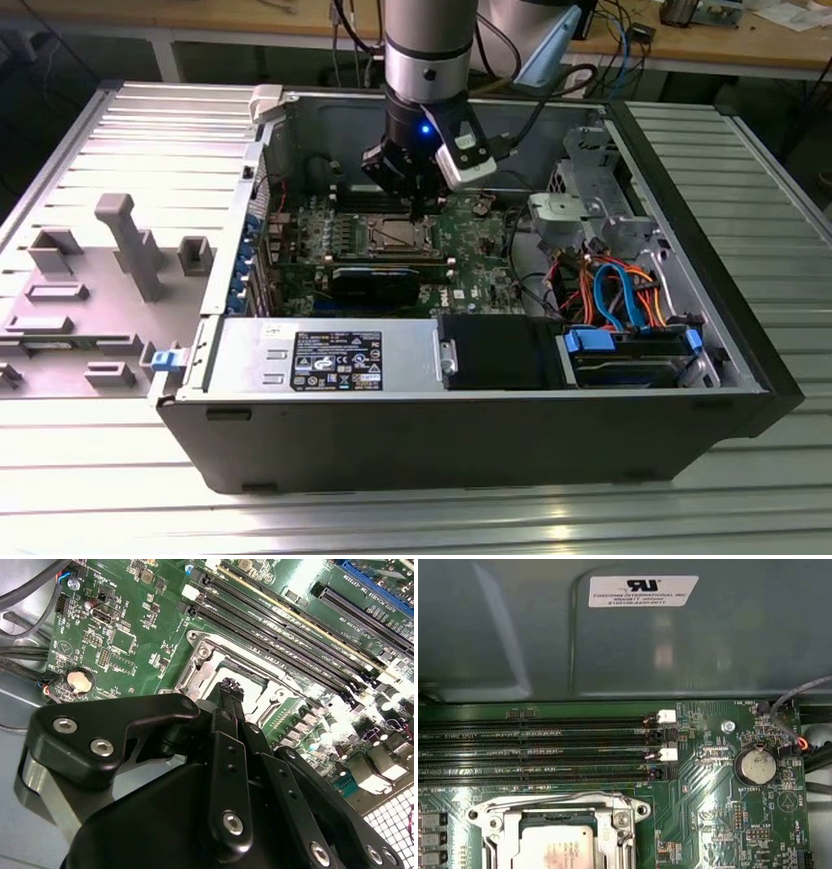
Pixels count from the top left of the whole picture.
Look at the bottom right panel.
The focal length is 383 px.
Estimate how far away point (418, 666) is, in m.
0.174
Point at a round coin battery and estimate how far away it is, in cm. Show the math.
Location: (756, 766)
Edges: (741, 780), (771, 750)
Apparent size = sqrt((771 - 741)^2 + (780 - 750)^2) = 42 px
Physical size: about 2.4 cm
Depth = focal length * physical size / apparent size = 383 * 2.4 / 42 = 21.9 cm
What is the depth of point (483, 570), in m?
0.100
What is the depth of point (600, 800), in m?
0.213
